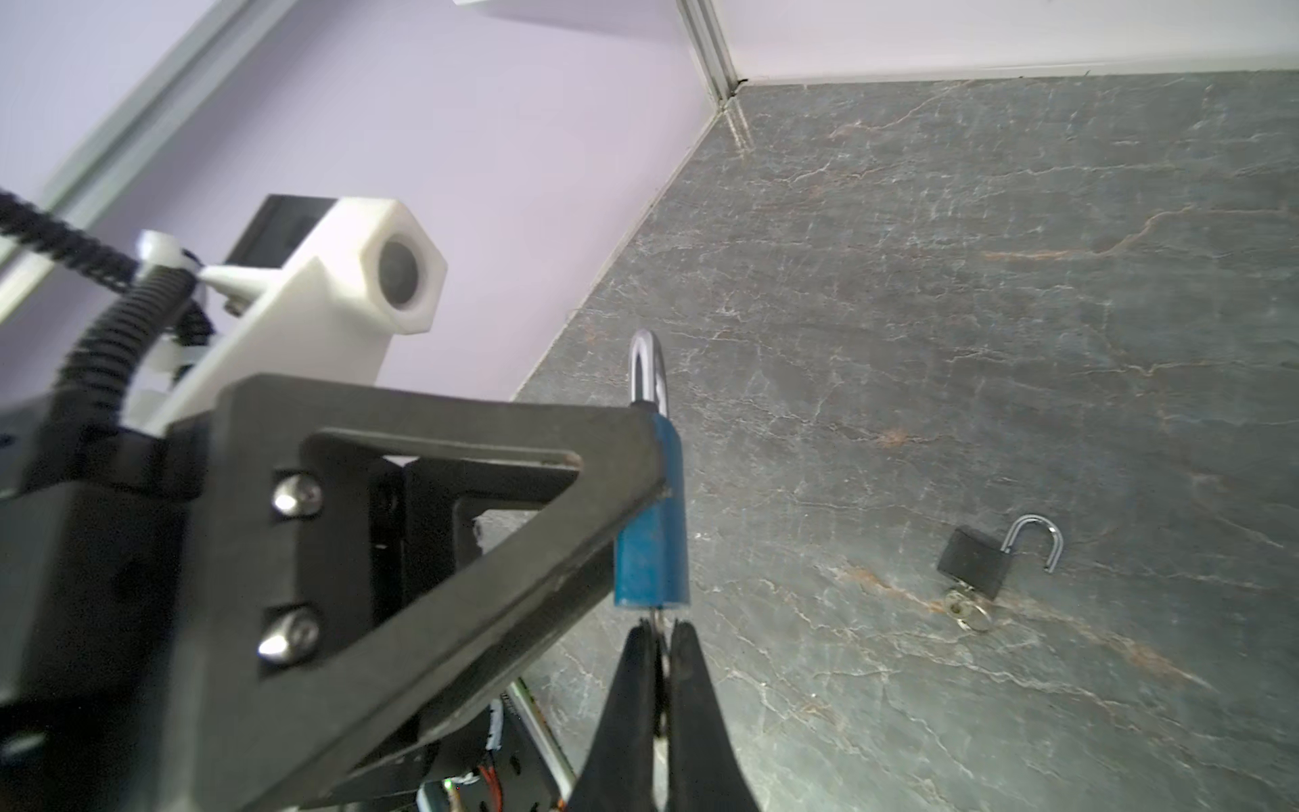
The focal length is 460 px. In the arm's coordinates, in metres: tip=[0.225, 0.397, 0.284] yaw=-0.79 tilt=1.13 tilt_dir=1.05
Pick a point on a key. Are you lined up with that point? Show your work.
Key: at (655, 602)
Where the gripper would land, going straight down: (860, 692)
Gap right in the picture ≈ 0.008 m (measured in the arm's xy plane; from this camera angle, the point appears left of the landing spot)
Gap up in the picture ≈ 0.006 m
Picture right, in the arm's axes = (cos(yaw), sin(yaw)) = (cos(-0.79), sin(-0.79)) = (0.704, -0.710)
Picture up, in the arm's axes = (-sin(yaw), cos(yaw)) = (0.710, 0.704)
Move = gap right × picture right + gap up × picture up = 0.008 × (0.704, -0.710) + 0.006 × (0.710, 0.704) = (0.010, -0.001) m
Target = tip + move = (0.225, 0.397) + (0.010, -0.001) = (0.235, 0.396) m
Distance to move = √(0.010² + (-0.001)²) = 0.010 m
Lined up (within 0.02 m)? 0.010 < 0.02, so yes
